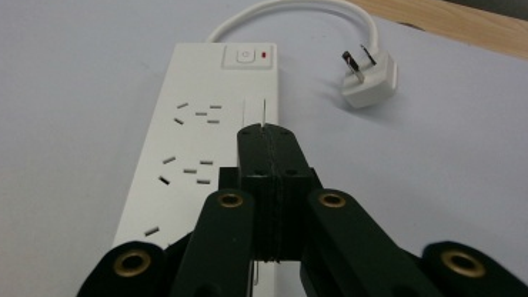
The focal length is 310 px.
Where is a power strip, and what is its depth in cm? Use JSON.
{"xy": [219, 97], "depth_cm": 21.7}
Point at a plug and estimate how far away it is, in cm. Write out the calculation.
Position in the image: (370, 79)
Edges: (346, 76), (397, 78)
Size in pixels = sqrt((397 - 346)**2 + (78 - 76)**2) = 51 px
Actual size ~ 3.5 cm
Distance = focal length * actual size / size in pixels = 310 * 3.5 / 51 = 21.3 cm
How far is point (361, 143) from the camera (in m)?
0.21
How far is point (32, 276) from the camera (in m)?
0.18
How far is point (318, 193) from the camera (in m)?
0.07
